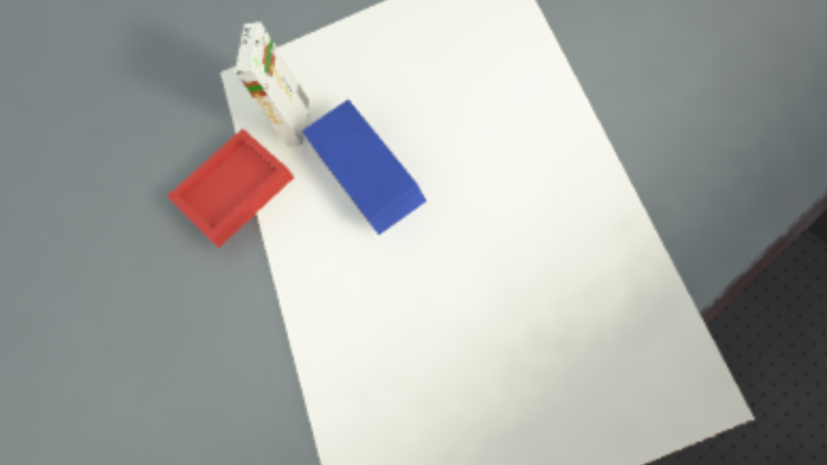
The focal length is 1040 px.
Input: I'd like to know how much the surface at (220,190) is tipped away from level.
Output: 0°
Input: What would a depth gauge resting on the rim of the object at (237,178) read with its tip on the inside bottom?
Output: 0.8 cm
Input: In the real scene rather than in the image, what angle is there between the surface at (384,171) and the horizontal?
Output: 0°
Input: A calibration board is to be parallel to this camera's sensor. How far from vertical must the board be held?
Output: 57°
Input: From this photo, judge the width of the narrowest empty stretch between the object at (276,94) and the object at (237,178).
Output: 1.6 cm
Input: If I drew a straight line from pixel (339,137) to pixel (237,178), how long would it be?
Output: 10.4 cm
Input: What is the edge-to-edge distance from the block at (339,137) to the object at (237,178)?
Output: 2.8 cm
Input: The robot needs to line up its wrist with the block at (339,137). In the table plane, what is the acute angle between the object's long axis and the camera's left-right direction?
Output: 58°
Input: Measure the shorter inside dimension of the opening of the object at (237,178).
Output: 5.4 cm
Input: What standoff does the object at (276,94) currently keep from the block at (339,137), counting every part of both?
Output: 1.1 cm
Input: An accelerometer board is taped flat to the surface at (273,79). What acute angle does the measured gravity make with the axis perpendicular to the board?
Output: 90°
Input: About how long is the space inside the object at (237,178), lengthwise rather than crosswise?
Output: 7.4 cm
